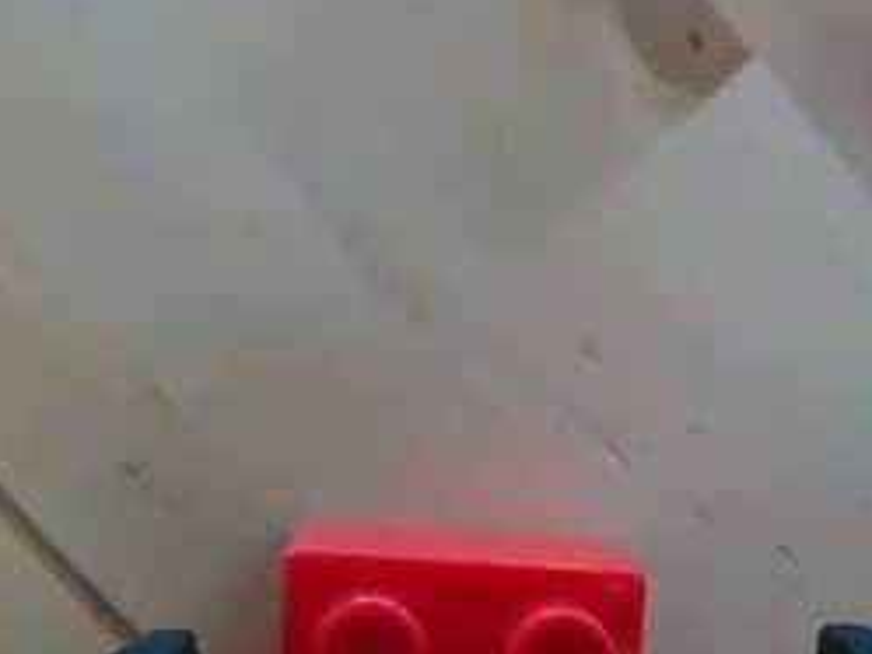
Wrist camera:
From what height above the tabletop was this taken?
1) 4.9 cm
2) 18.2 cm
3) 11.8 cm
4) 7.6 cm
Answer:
3
